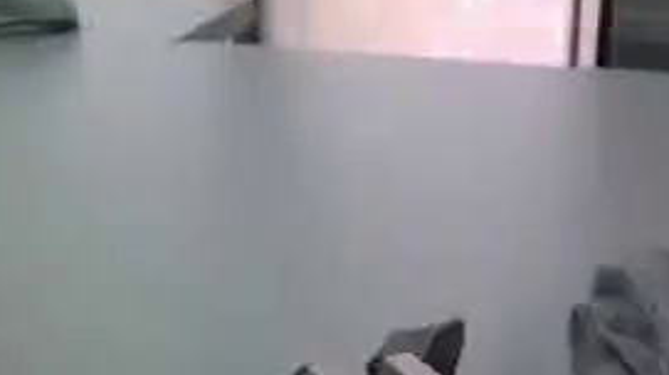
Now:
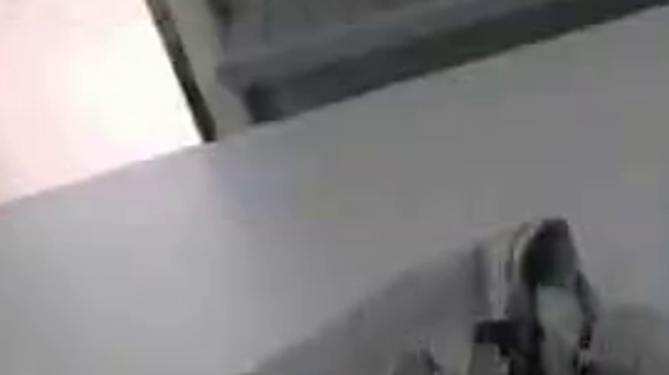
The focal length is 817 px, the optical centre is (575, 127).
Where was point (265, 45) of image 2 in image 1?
[649, 12]
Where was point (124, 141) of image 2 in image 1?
[433, 51]
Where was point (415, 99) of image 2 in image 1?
out of view
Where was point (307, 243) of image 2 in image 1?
out of view
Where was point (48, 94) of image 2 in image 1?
out of view
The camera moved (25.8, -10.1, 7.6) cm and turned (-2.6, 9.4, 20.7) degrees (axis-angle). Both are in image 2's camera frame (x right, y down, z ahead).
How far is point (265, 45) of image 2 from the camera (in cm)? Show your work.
Same point in image 1: (649, 12)
Lens distortion: small
With the camera's turn undone = (649, 12) rotated by (2.6, -9.4, -20.7) degrees = (465, -21)
Disparity in x = 465 − 265 = 200 px
Pixels from centre = 465 − 575 = -110 px
Depth = (focal length × move right − pixels from centre × move ahead) / disparity = (817 × 25.8 − (-110) × 7.6) / 200 = (21078.6 − (-836)) / 200 = 21914.6 / 200 = 109.6 cm
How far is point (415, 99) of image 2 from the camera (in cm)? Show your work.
Same point in image 1: out of view, so can't triangulate
Depth ≈ 55.9 cm
